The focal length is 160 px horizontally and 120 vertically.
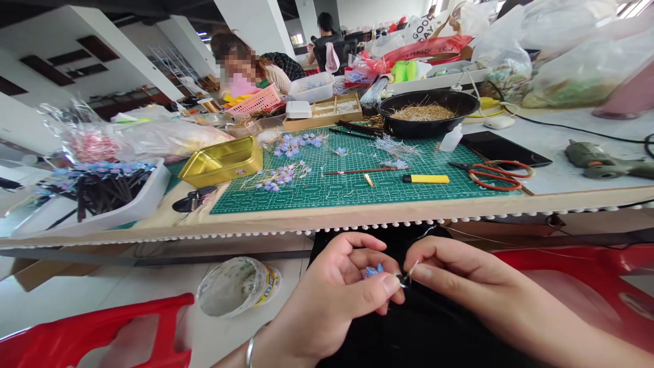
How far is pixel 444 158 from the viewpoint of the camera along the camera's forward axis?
368 mm

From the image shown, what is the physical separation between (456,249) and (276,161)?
0.466 metres

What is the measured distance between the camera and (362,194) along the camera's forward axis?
325 mm

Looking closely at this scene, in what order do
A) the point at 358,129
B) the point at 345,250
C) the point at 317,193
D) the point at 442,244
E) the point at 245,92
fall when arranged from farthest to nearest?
the point at 245,92, the point at 358,129, the point at 317,193, the point at 345,250, the point at 442,244

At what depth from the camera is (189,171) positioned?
47.2 centimetres

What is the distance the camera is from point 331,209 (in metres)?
0.304

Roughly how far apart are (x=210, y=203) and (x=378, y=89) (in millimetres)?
638

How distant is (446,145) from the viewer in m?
0.376

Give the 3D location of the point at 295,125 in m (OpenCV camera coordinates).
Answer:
(-0.139, -0.298, 0.608)

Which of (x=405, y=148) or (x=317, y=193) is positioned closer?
(x=317, y=193)

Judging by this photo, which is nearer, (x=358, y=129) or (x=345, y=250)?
(x=345, y=250)

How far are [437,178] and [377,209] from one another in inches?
5.80

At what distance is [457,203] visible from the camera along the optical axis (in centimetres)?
28.0

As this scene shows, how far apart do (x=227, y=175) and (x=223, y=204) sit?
0.124m

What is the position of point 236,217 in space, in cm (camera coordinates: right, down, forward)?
(-20.2, 9.2, 33.8)

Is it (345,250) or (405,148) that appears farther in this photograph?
(405,148)

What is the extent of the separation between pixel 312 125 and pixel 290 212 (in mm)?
462

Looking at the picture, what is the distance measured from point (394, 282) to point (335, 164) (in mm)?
338

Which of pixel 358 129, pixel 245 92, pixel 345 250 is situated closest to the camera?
pixel 345 250

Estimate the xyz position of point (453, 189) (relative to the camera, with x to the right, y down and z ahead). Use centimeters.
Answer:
(22.6, 1.1, 29.9)

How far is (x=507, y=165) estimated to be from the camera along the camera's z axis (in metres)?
0.306

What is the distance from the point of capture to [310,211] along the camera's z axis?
31.0 cm

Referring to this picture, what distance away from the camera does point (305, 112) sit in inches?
22.07
